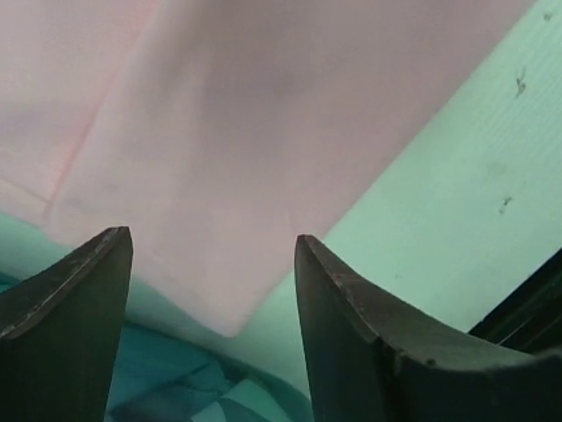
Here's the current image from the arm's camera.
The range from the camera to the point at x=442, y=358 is 0.07 metres.
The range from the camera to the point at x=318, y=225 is 0.24 metres.
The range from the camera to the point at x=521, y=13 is 0.18 metres.
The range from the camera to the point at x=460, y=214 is 0.23 metres.
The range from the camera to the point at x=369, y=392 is 0.07 metres.
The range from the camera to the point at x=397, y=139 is 0.21 metres.
